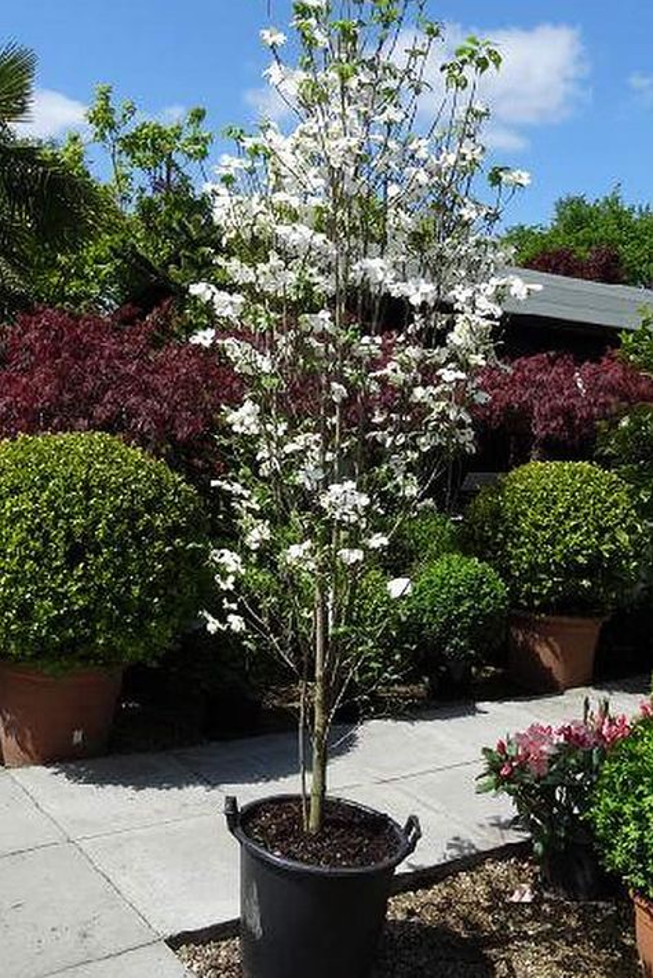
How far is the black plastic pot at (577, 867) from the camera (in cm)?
393.2
